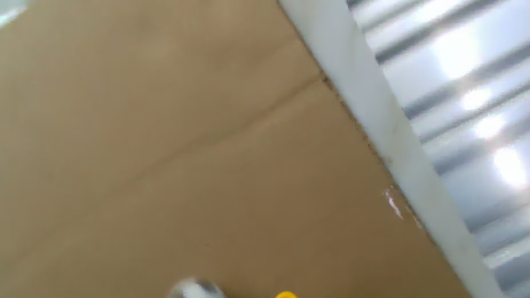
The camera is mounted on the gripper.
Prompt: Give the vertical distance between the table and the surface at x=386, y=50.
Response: about 0.0 cm

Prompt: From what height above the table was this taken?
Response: about 33.9 cm

